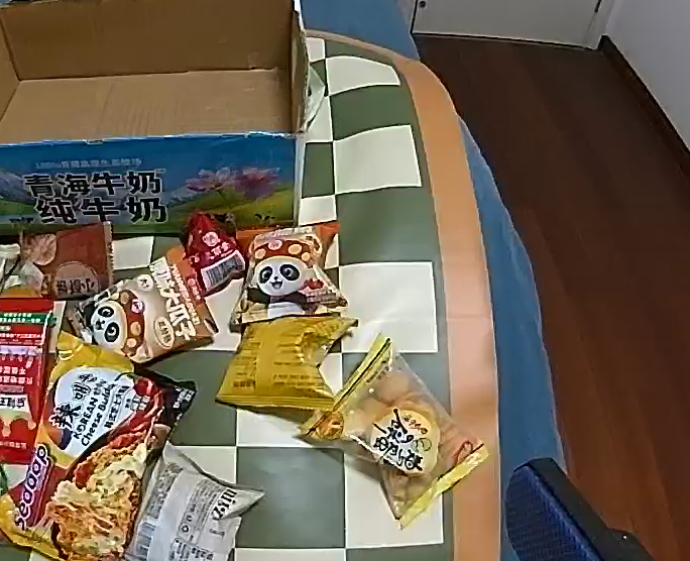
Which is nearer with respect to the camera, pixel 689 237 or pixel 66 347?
pixel 66 347

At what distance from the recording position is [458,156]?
19.90 inches

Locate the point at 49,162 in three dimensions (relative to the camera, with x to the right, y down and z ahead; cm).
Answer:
(-19.9, -8.1, 38.7)

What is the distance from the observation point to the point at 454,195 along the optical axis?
0.486m

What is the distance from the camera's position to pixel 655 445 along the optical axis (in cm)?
128.3

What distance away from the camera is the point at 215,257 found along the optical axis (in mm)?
428

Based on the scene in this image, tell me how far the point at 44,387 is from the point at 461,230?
1.077ft

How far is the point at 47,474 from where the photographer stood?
0.352m

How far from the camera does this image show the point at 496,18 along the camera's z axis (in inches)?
81.62

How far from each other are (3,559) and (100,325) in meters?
0.180

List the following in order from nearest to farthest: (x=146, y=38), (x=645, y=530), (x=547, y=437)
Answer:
1. (x=547, y=437)
2. (x=146, y=38)
3. (x=645, y=530)

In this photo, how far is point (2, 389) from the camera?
389 mm

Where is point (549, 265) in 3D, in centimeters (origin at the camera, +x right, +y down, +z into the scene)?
(52.5, -3.6, 154.0)

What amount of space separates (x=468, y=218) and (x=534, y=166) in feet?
4.534

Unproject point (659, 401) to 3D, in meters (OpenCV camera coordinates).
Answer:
(0.768, 0.284, 1.352)

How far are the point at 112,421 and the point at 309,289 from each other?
155mm

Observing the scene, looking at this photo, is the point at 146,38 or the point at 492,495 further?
the point at 146,38

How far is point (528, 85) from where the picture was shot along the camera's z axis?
1996 millimetres

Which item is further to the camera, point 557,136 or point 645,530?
point 557,136

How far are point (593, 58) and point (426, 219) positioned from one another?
2.097 metres

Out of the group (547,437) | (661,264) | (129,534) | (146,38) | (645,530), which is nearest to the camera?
(129,534)

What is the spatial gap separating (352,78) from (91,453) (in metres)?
0.411

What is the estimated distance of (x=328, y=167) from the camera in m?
0.509
